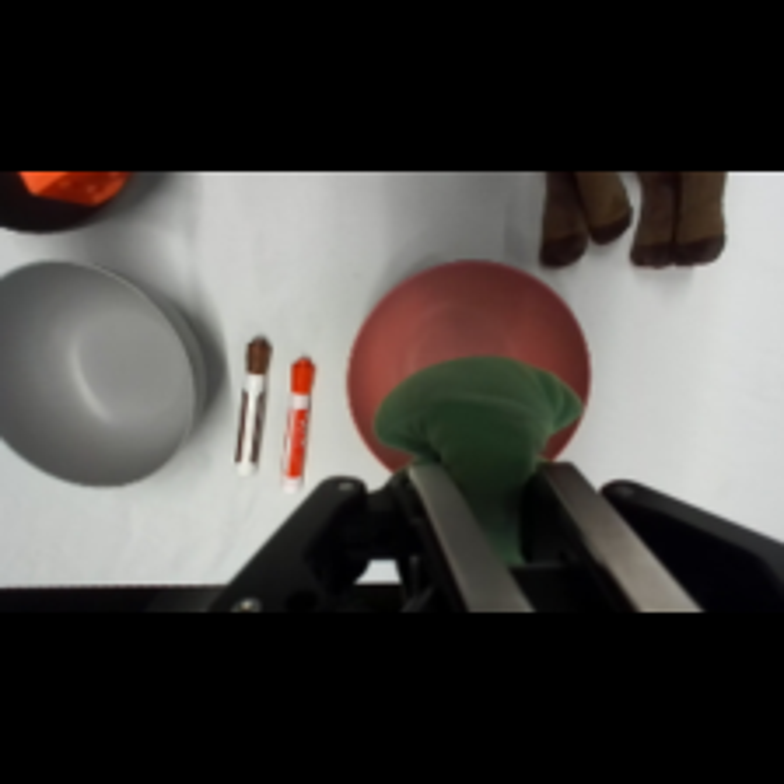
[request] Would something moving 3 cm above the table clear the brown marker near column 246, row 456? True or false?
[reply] True.
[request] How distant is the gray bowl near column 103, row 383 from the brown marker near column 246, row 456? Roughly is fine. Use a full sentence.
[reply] distance from the brown marker near column 246, row 456 to the gray bowl near column 103, row 383 is roughly 14 cm
